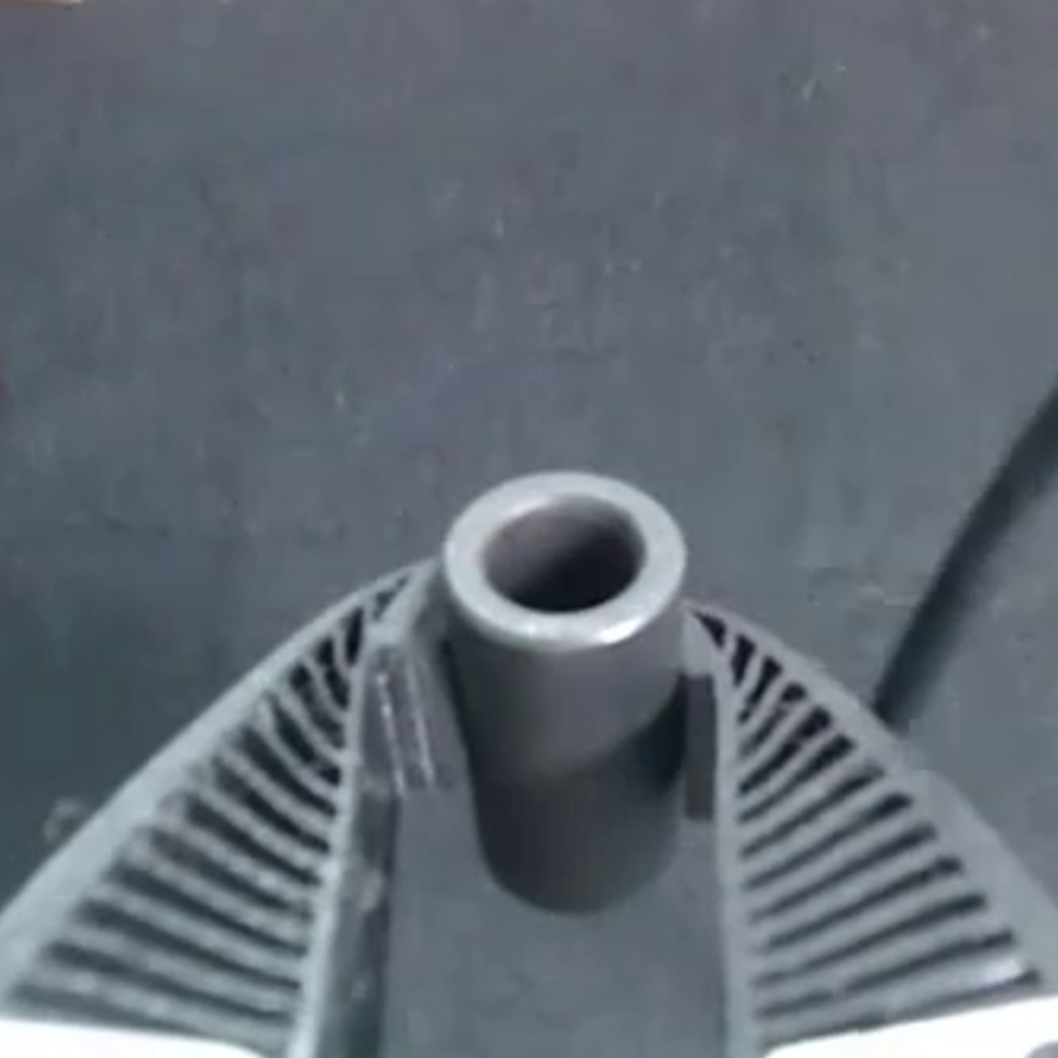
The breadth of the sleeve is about 0.019 m.
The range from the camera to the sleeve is 0.114 m.
